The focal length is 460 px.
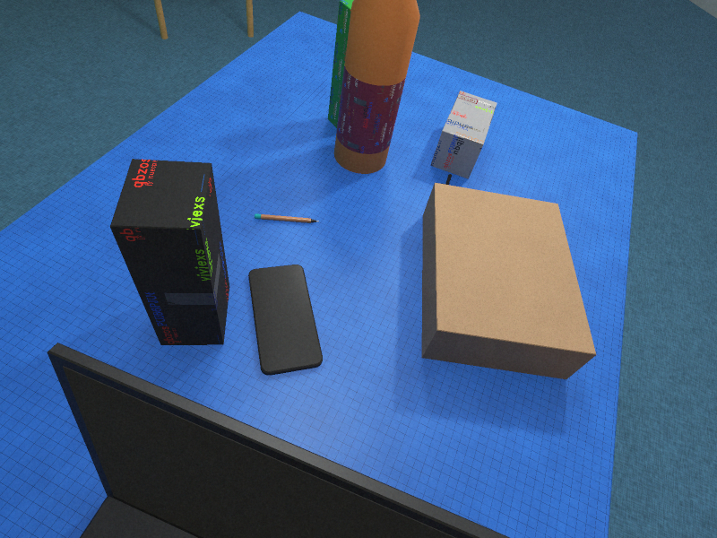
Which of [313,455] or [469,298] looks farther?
[469,298]

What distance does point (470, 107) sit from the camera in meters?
0.768

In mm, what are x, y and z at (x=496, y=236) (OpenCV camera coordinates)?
(179, -43, 595)

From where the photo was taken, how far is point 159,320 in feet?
1.545

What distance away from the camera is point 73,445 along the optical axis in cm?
44.0

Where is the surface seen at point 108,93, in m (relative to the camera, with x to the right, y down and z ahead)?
(-0.953, -0.669, 1.743)

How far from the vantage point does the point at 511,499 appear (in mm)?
466

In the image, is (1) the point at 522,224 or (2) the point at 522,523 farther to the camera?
(1) the point at 522,224

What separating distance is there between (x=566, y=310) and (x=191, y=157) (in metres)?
0.574

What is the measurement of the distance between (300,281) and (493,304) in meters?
0.237

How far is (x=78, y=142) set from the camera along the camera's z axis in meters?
1.563

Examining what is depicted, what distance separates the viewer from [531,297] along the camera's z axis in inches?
21.33

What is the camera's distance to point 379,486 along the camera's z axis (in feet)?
0.817

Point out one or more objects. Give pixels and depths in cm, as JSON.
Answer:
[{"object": "pen", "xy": [284, 218], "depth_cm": 64.6}, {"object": "phone", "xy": [284, 320], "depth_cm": 54.5}, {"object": "box", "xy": [463, 134], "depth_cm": 71.7}]

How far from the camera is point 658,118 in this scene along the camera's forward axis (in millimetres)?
2210

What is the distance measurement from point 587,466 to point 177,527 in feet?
1.378

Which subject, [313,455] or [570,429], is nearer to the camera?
[313,455]

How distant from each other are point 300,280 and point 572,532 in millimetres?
400
